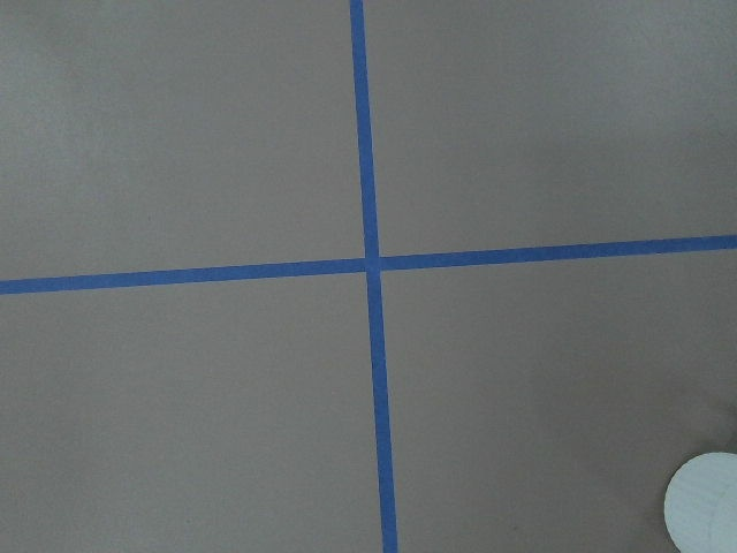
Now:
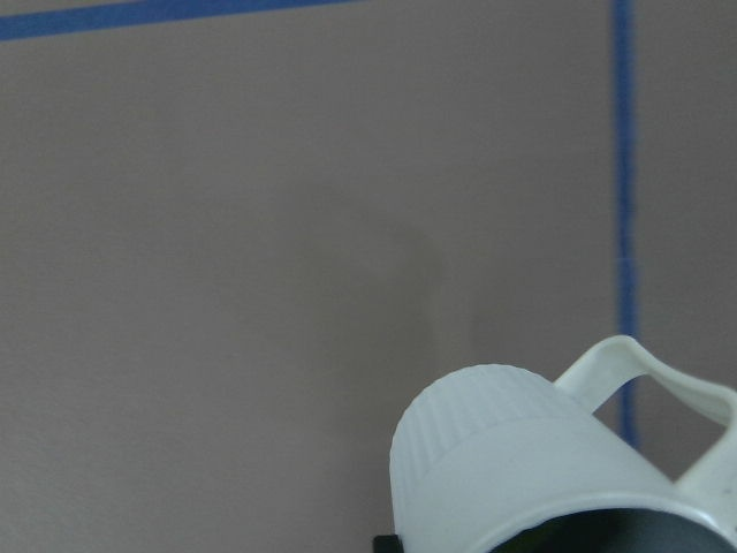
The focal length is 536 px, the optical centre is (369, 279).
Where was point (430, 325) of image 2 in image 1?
out of view
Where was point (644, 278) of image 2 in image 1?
out of view
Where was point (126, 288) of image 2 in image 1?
[619, 418]
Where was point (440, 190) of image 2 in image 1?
out of view
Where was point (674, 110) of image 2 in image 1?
out of view
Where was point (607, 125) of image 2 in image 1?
out of view
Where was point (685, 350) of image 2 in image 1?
out of view
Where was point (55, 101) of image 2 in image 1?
[590, 292]
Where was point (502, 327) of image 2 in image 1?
out of view
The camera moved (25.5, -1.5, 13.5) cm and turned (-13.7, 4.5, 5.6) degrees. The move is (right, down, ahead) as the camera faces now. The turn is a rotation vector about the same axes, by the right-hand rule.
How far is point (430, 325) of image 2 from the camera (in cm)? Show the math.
Same point in image 1: out of view, so can't triangulate
Depth by eye: about 26.1 cm
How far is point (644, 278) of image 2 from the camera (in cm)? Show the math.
Same point in image 1: out of view, so can't triangulate
Depth by eye: about 26.6 cm
